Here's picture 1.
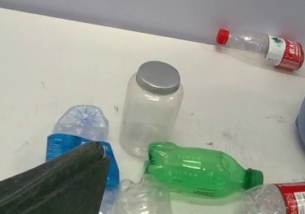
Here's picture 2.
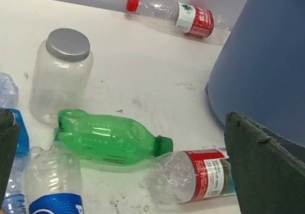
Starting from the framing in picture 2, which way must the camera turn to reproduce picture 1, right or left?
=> left
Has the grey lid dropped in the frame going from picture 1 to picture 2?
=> no
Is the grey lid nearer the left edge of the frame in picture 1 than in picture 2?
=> no
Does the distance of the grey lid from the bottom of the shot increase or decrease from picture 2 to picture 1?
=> decrease
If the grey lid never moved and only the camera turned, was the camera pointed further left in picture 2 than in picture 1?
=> no
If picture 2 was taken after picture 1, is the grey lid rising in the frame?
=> yes
